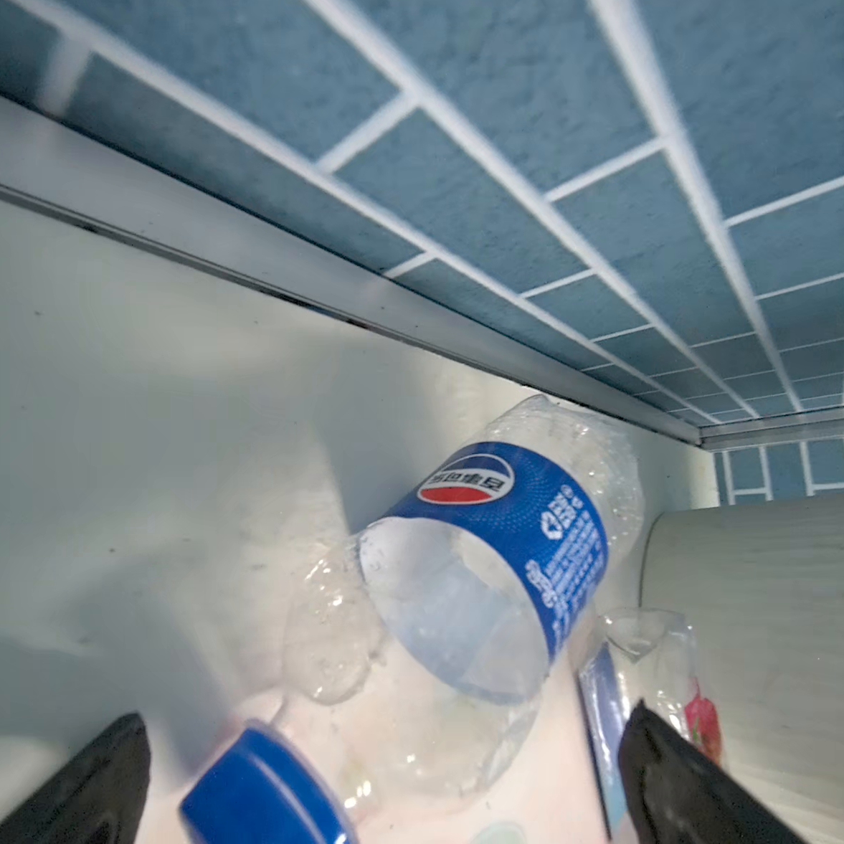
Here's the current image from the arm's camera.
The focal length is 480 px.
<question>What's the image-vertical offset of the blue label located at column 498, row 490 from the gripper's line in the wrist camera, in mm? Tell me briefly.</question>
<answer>Go 23 millimeters up.</answer>
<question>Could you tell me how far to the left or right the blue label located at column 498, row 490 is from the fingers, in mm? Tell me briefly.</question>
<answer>Close to 32 millimeters right.</answer>
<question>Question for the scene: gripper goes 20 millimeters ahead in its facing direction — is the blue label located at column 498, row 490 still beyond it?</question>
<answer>yes</answer>
